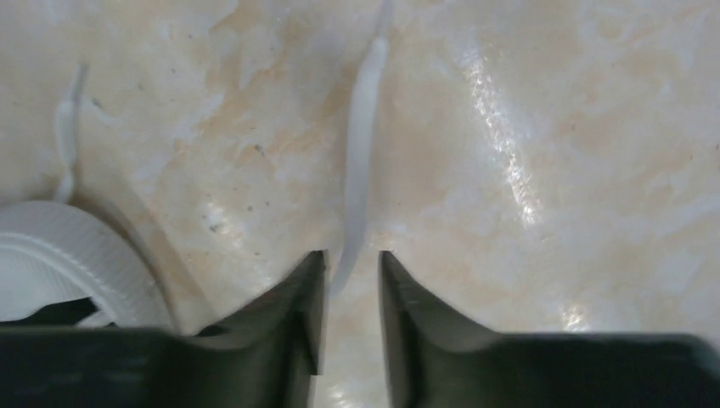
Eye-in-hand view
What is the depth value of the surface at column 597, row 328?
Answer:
195mm
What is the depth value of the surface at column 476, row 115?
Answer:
166mm
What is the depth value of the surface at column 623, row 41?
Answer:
152mm
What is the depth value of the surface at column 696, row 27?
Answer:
148mm
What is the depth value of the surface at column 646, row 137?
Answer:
163mm
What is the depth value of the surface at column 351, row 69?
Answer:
165mm
